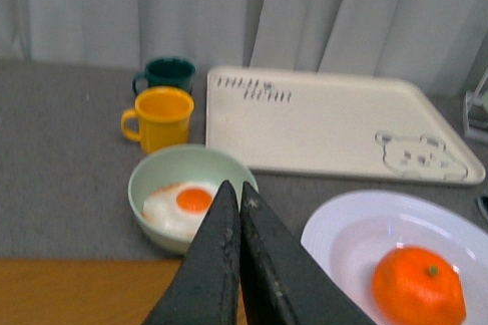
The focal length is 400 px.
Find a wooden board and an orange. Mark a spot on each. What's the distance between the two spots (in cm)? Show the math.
Wooden board: at (28, 306), depth ≈ 34.1 cm
Orange: at (416, 286), depth ≈ 32.7 cm
Offset across the image ≈ 32.7 cm
Depth offset = 34.1 - 32.7 = 1.4 cm
Straight-line distance = sqrt(offset across the image^2 + depth offset^2) = sqrt(32.7^2 + 1.4^2) = 32.7 cm
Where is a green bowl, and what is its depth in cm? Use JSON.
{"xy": [190, 163], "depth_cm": 46.5}
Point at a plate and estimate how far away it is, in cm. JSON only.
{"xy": [358, 226], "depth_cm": 42.8}
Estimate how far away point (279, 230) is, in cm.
8.0
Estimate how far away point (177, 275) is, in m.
0.068
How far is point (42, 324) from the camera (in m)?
0.328
